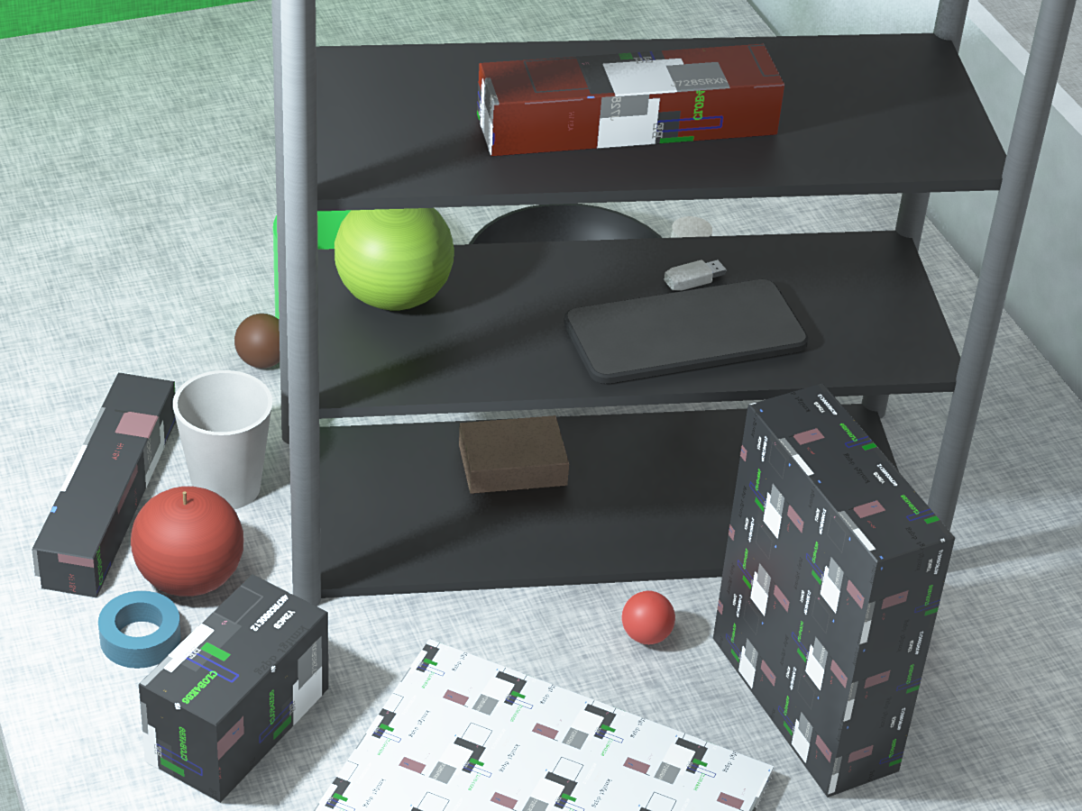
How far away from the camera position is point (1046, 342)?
6.171ft

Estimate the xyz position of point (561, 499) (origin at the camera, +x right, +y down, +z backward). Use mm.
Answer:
(15, 69, -1700)

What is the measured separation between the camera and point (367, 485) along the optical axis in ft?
5.58

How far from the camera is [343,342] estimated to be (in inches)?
61.42

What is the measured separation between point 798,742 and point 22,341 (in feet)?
2.27

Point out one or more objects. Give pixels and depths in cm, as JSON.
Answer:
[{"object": "cup", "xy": [224, 432], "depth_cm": 162.4}, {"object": "box", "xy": [234, 687], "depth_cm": 145.8}]

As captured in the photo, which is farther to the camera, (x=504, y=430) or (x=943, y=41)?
(x=504, y=430)

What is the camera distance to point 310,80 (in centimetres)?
133.4

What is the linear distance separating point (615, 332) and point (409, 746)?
0.31 meters

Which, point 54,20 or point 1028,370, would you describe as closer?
point 1028,370

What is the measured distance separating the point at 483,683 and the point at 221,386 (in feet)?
0.99

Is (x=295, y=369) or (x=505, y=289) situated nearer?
(x=295, y=369)

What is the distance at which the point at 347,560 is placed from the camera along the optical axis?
164.0 centimetres

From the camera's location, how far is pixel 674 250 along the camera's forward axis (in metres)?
1.66

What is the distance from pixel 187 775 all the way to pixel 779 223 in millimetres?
765

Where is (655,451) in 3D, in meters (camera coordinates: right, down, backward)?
(0.086, 0.034, -1.745)

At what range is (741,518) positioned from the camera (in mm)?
1524

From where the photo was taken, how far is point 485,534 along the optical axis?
5.472 feet
